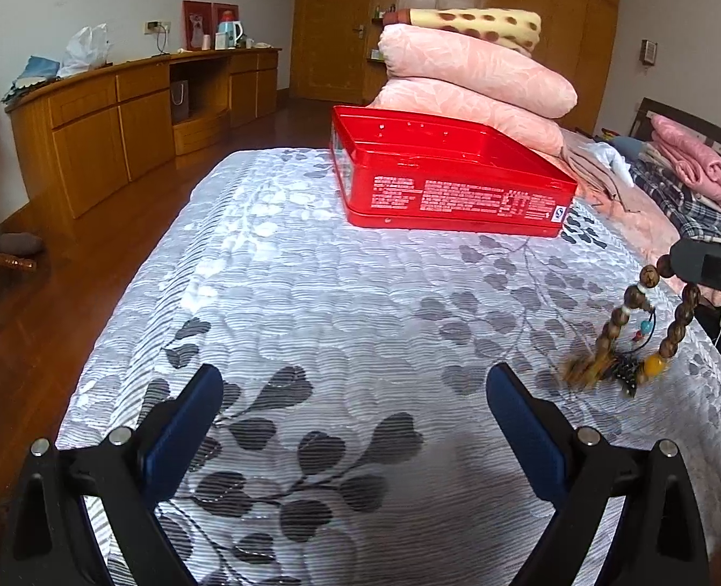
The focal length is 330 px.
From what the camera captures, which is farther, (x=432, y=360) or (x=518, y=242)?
(x=518, y=242)

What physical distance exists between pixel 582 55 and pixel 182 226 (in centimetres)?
387.8

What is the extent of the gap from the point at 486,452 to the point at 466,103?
39.54 inches

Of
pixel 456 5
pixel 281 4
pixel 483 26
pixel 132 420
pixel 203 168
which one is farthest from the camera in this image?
pixel 281 4

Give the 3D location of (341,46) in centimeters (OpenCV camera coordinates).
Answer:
(-21.5, -288.6, 309.8)

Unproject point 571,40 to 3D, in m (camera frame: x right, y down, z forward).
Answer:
(2.167, -2.515, 2.078)

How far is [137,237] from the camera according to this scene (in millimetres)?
1038

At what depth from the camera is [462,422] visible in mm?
154

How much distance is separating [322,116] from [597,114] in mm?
2923

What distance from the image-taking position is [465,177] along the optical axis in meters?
0.26

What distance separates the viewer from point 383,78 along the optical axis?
3239 mm

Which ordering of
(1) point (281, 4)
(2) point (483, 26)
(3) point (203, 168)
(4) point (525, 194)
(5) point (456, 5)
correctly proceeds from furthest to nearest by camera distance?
(1) point (281, 4), (5) point (456, 5), (3) point (203, 168), (2) point (483, 26), (4) point (525, 194)

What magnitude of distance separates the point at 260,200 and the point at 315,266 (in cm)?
11.9

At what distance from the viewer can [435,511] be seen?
11.7cm

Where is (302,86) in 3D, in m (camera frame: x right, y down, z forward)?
(-0.718, -2.573, 3.510)

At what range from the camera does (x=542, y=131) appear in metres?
0.86

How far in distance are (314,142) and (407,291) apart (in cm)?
208.8

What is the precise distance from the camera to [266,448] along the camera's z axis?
0.13 meters

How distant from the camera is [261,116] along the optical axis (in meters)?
2.42

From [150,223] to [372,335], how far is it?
1284 millimetres

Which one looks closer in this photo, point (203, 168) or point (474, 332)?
point (474, 332)

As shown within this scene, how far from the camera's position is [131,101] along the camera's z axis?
1082 millimetres

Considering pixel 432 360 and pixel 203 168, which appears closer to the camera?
pixel 432 360
